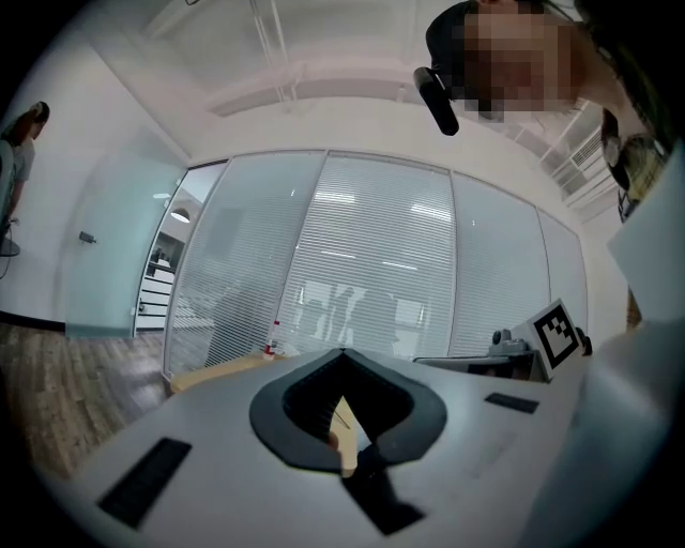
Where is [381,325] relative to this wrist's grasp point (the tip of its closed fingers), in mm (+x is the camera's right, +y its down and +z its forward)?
(210, 248, 756)

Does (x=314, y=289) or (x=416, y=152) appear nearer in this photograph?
(x=314, y=289)

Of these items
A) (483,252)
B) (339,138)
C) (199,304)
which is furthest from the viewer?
(339,138)

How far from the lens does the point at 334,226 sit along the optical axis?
41.04 inches

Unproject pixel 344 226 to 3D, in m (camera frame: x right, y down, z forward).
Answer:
(0.009, -0.301, 1.035)

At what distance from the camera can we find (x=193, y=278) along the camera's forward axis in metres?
1.067

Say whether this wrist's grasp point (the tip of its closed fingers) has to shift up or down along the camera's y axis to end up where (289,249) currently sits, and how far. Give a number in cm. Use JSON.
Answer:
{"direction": "up", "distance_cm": 20.0}

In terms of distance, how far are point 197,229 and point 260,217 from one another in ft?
2.406

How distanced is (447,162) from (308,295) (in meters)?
1.538

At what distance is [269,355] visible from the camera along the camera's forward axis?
30.94 inches

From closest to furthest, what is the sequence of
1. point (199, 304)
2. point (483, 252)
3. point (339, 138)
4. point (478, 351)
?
point (478, 351)
point (483, 252)
point (199, 304)
point (339, 138)

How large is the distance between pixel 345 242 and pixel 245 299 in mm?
759

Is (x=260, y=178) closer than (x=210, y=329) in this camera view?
No

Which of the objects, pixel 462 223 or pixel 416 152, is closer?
pixel 462 223

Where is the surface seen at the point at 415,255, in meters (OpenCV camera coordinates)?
(0.449, -0.104, 0.940)

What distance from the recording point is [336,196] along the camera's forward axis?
3.601ft

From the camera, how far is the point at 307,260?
100.6 centimetres

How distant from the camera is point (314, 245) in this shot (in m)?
1.025

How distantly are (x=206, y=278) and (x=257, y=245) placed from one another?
52.9cm

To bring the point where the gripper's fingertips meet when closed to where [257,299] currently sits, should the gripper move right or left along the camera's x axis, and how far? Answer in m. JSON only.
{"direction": "left", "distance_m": 0.559}

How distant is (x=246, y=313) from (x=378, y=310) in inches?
32.84

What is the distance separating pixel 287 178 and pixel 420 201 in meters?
1.052

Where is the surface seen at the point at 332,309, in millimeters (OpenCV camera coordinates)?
(-60, 219, 919)

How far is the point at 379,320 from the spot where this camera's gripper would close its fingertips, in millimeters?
819

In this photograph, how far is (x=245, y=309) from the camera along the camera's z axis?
0.960m

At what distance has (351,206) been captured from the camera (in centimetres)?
106.6

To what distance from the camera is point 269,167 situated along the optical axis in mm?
1247
